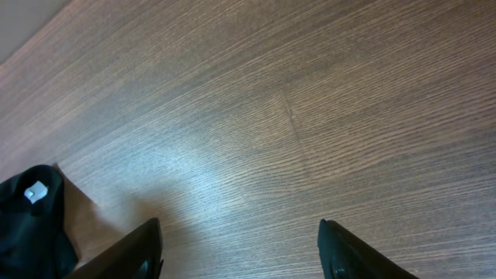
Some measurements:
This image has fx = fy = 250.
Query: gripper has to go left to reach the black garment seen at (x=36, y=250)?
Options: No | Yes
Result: Yes
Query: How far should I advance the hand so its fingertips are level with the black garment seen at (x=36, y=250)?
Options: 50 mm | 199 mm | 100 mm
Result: 199 mm
